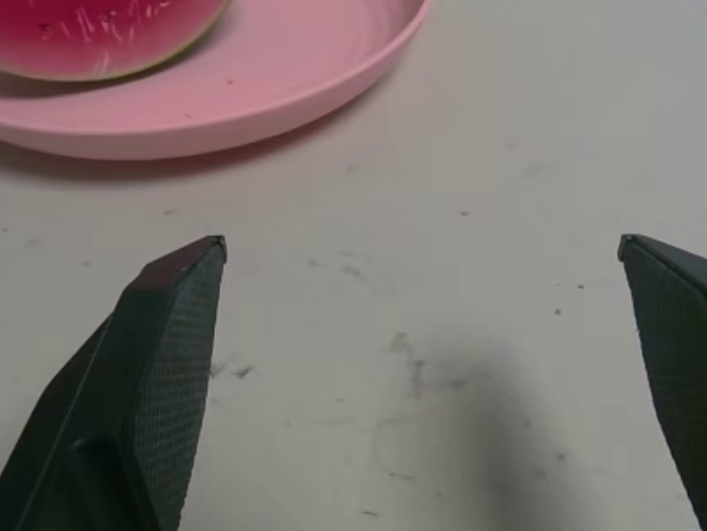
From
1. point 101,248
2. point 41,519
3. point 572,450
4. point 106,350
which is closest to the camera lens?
point 41,519

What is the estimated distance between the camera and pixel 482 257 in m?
0.19

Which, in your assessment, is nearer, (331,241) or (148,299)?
(148,299)

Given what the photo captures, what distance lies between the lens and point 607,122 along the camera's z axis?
223 millimetres

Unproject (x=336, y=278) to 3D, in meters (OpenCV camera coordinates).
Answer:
(-0.004, 0.003, 0.183)

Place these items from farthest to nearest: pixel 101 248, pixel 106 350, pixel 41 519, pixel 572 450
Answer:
pixel 101 248, pixel 572 450, pixel 106 350, pixel 41 519

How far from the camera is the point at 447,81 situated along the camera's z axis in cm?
24.1

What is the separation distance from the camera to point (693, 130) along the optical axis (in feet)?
0.71

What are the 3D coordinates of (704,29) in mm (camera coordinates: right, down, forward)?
(135, -91, 257)

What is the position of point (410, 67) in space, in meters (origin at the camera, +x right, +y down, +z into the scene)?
(0.021, -0.072, 0.248)

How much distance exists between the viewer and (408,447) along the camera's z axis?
0.495 feet

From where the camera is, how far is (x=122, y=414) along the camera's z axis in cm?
8.3

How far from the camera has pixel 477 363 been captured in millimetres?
165

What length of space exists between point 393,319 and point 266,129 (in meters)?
0.07

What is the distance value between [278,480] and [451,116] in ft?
0.44

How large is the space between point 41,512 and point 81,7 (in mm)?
194

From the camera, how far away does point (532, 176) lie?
20.7 centimetres

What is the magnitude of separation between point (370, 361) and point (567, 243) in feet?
0.22

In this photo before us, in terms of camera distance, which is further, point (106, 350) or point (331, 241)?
point (331, 241)

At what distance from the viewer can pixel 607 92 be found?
0.23m

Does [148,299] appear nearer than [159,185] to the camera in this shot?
Yes

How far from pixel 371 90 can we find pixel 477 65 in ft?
0.13

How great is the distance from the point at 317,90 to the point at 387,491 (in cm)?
11.5
